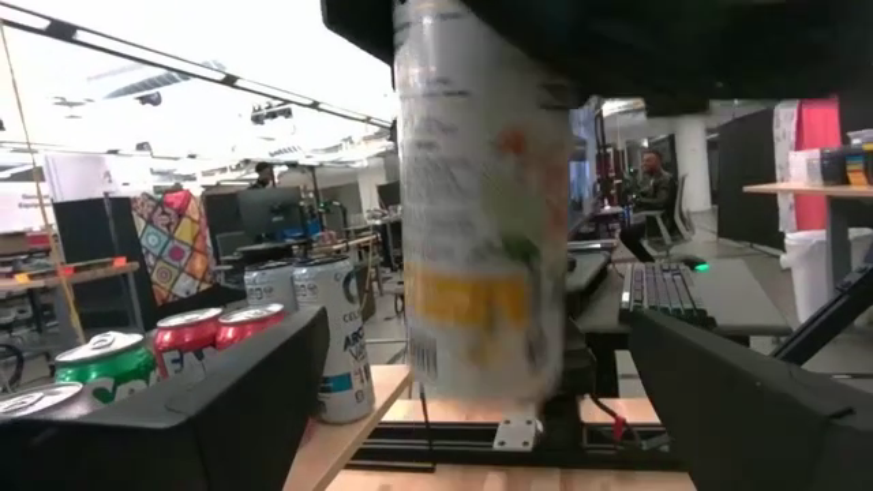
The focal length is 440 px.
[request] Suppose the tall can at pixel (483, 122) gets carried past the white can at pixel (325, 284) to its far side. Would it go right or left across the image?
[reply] Left
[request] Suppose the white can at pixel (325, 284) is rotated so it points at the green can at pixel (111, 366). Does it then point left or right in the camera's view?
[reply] Left
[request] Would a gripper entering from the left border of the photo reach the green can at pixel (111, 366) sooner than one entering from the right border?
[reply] Yes
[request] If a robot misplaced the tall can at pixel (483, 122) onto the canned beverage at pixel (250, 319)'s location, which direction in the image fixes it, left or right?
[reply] Right
